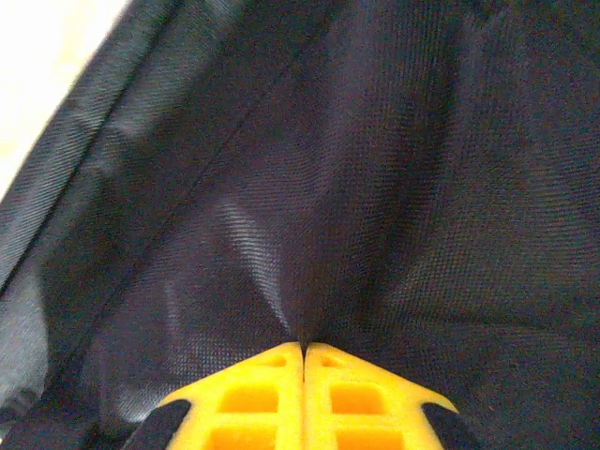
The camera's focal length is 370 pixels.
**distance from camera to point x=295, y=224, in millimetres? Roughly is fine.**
roughly 107 mm

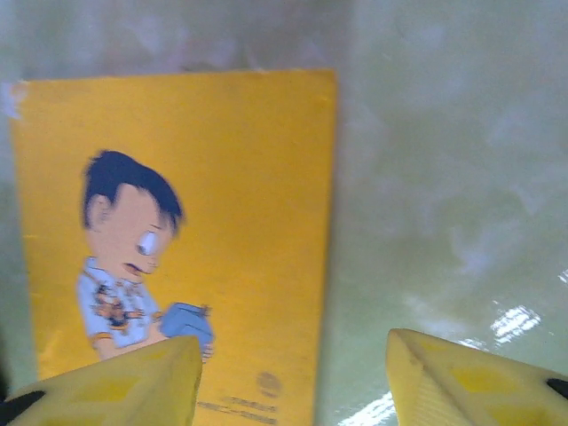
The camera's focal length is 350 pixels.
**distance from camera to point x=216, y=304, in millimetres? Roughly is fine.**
roughly 128 mm

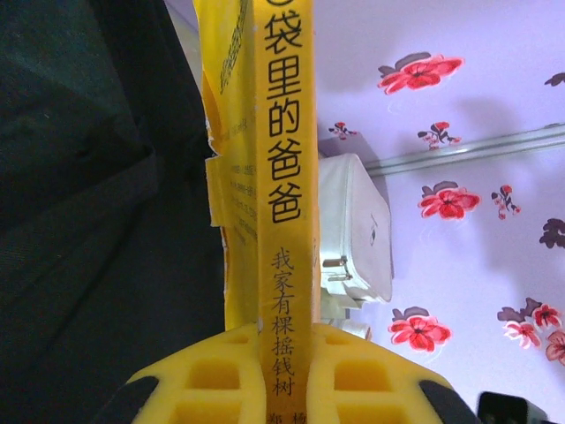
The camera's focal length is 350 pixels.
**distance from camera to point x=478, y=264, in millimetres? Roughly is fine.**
roughly 676 mm

